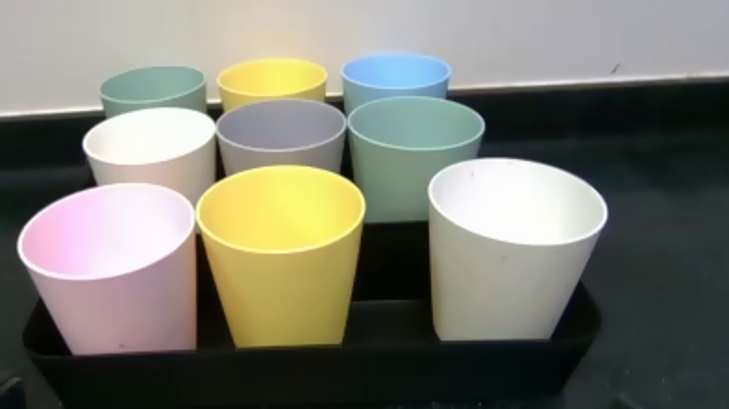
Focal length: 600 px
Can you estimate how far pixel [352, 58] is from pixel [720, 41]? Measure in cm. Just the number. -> 32.2
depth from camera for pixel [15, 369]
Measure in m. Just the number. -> 0.294
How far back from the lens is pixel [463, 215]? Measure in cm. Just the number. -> 30.9
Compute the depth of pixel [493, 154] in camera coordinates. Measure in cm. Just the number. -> 52.3
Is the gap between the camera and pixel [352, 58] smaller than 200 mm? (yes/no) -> no
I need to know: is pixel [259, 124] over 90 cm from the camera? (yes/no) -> no
